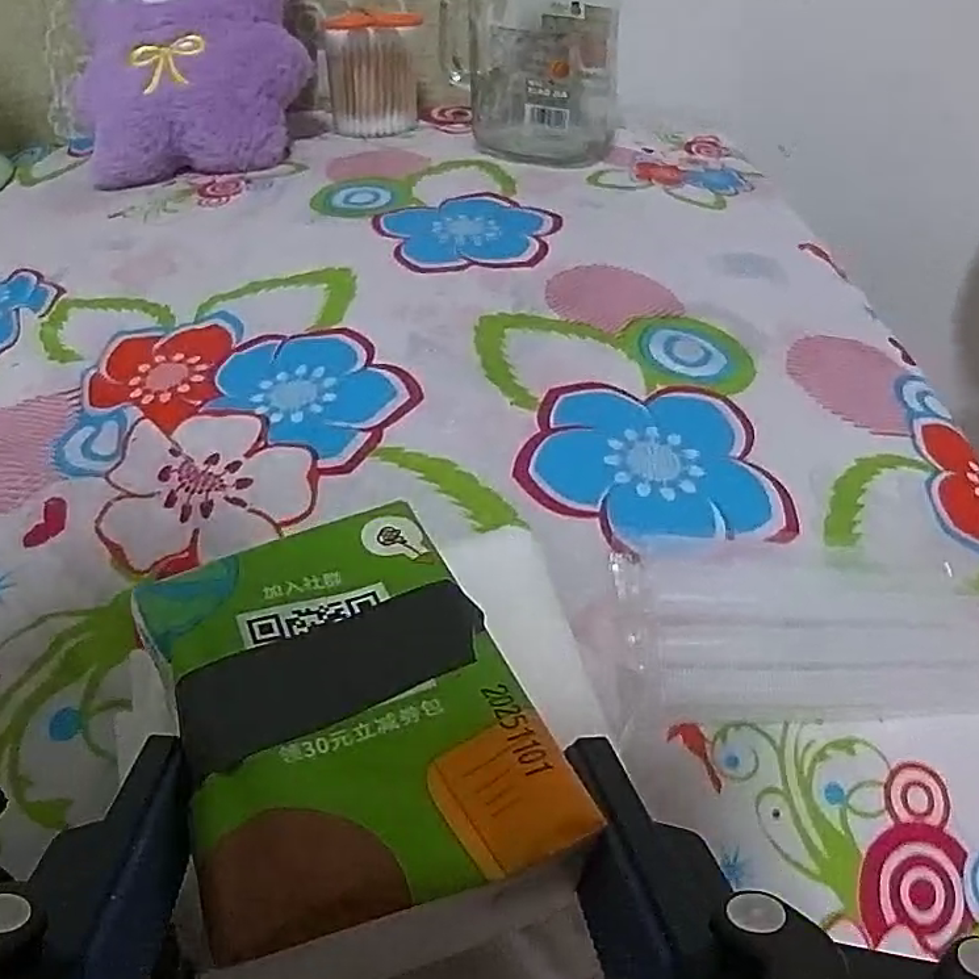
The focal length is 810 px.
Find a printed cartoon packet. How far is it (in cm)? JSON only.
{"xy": [431, 791], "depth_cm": 9.9}
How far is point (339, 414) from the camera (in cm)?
24.5
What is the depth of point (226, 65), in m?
0.39
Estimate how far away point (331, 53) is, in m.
0.41
